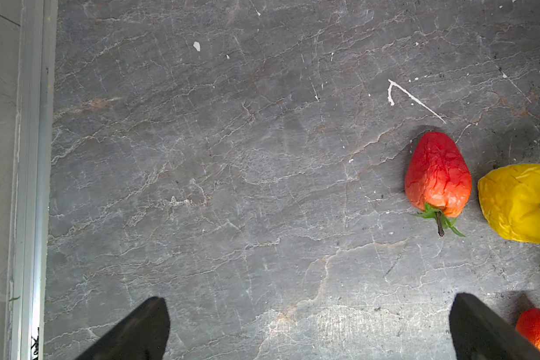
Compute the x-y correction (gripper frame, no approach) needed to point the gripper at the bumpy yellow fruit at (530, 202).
17 cm right and 5 cm down

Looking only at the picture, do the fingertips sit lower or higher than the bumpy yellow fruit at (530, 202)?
Lower

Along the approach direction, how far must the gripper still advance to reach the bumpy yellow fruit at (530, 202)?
About 12 cm

